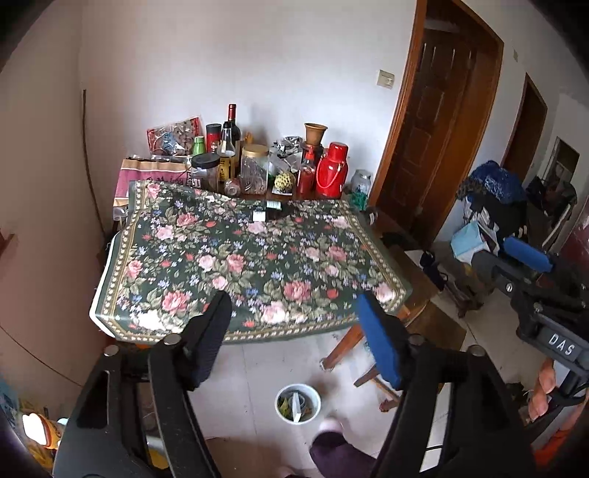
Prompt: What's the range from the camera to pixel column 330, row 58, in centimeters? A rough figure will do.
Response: ~73 cm

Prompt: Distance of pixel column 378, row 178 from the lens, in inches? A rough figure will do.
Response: ~47 in

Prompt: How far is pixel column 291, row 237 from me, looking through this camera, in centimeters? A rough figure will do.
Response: ~61 cm

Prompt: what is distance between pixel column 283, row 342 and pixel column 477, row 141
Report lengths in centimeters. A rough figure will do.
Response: ~186 cm

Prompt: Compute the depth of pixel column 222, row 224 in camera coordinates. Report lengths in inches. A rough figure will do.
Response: ~24 in

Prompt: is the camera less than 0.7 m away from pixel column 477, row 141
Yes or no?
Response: no

